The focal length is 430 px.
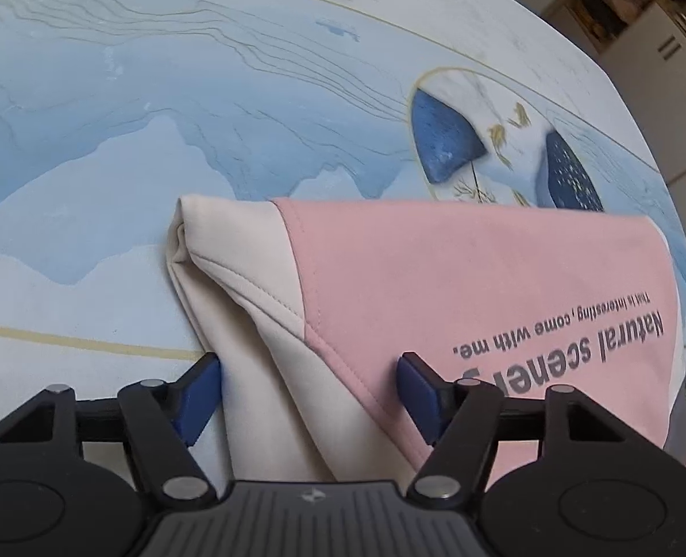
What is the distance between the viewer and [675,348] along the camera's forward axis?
0.288 metres

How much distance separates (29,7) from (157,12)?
9.2cm

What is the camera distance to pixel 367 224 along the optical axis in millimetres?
186

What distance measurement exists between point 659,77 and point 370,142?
2445mm

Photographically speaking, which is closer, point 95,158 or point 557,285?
point 95,158

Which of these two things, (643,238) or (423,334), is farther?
(643,238)

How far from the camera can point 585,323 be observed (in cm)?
23.8

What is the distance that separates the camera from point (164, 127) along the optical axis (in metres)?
0.196

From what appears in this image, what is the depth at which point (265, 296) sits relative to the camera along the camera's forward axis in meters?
0.151

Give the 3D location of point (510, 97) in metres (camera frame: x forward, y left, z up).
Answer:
(0.374, -0.168, 0.175)

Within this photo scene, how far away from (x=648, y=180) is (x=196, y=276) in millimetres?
643

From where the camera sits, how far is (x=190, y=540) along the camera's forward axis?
4.8 centimetres

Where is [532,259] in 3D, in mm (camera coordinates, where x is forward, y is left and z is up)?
(233, -110, 10)

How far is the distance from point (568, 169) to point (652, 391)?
22.5 cm

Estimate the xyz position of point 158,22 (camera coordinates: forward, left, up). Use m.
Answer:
(0.220, 0.116, 0.163)

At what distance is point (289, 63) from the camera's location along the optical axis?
0.832 feet

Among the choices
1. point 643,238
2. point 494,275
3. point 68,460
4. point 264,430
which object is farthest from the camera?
point 643,238

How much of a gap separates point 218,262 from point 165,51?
0.155 m

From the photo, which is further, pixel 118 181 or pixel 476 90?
pixel 476 90

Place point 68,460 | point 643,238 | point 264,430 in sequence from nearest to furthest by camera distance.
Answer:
point 68,460 → point 264,430 → point 643,238

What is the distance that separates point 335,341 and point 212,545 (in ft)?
0.360

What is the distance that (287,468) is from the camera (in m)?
0.154

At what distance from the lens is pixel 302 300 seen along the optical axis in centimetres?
15.6
